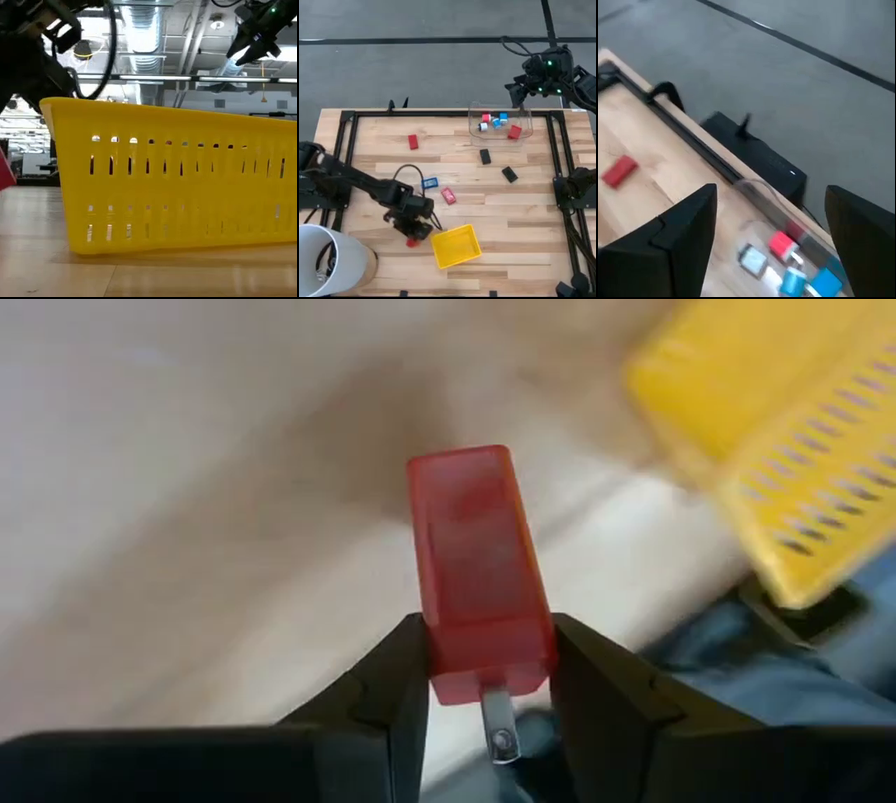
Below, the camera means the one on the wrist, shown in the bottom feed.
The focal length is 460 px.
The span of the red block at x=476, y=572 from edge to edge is one inch.
